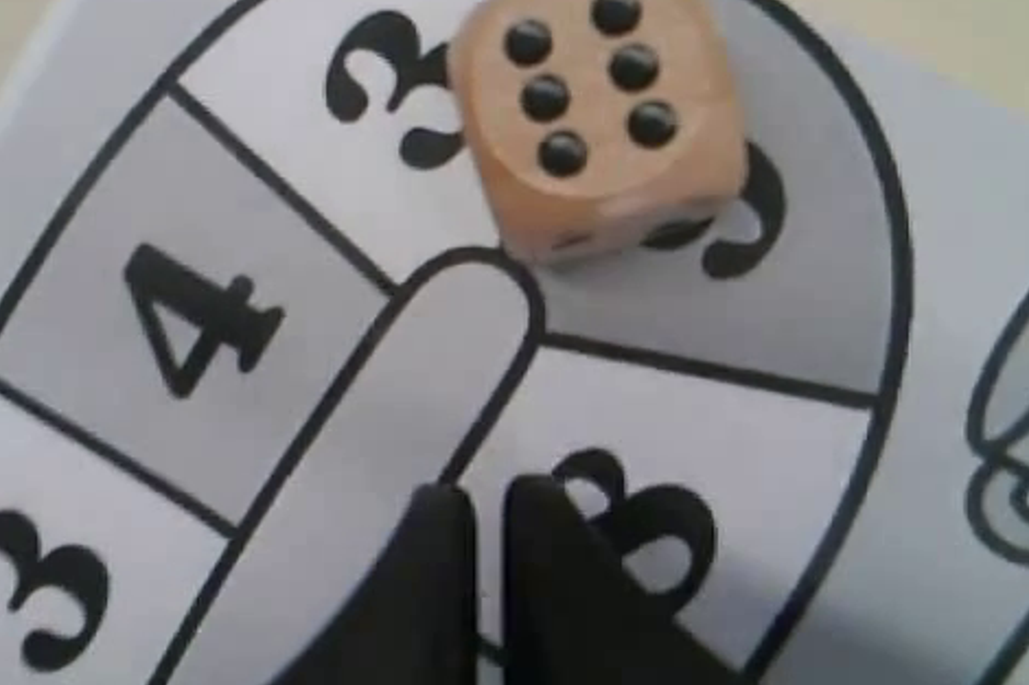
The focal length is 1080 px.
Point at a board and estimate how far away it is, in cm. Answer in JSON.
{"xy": [250, 320], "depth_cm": 15.3}
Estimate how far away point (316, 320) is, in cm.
15.2
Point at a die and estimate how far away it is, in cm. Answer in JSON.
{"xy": [594, 90], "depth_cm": 11.8}
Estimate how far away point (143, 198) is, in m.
0.157
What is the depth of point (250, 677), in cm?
15.0
